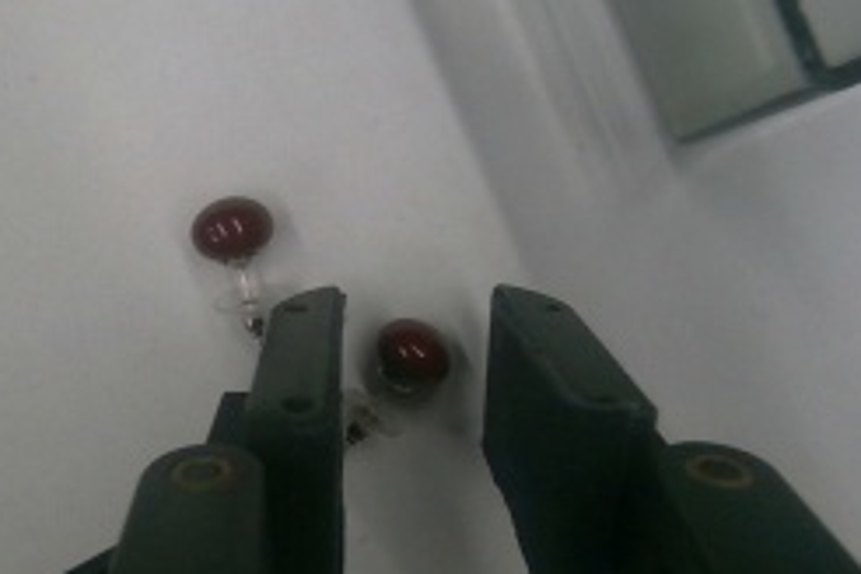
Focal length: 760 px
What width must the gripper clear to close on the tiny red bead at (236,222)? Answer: 0.011 m wide.
